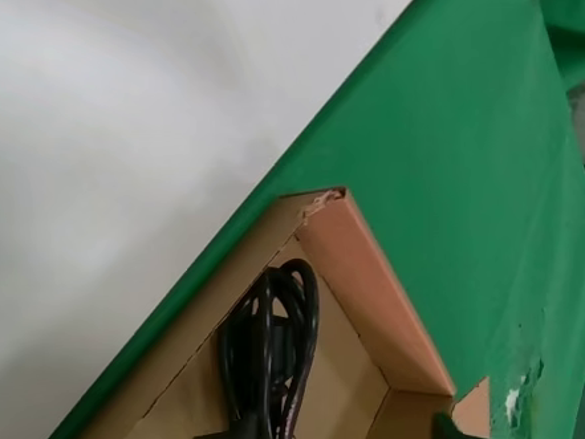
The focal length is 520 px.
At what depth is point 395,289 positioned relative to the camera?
0.301 m

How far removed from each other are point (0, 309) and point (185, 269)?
82mm

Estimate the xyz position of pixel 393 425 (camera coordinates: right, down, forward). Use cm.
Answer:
(6.9, 14.2, 35.1)

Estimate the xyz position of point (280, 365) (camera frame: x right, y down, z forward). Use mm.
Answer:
(-6, 70, 248)

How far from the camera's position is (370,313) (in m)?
0.329

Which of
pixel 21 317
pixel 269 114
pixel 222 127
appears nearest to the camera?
pixel 21 317

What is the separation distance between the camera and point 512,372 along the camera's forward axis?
54.8 centimetres

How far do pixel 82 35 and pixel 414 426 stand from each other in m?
0.301

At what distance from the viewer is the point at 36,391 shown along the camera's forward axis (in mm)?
199

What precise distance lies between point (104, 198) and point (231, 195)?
0.232 feet

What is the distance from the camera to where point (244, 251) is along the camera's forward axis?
0.262 metres

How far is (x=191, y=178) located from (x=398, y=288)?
13.5cm

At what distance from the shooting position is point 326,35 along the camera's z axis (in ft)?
1.125

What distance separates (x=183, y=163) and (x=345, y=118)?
0.455ft

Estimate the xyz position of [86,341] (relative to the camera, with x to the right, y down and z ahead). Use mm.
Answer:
(-84, 50, 214)

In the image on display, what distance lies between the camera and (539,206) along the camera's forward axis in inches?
24.92

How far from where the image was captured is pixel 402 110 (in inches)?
16.05

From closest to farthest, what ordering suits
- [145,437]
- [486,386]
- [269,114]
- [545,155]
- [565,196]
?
[145,437] → [269,114] → [486,386] → [545,155] → [565,196]

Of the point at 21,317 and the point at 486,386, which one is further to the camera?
the point at 486,386

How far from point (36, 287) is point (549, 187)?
0.640 meters

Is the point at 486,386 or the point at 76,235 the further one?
the point at 486,386

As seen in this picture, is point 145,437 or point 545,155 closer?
point 145,437

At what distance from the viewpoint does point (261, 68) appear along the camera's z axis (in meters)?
0.297
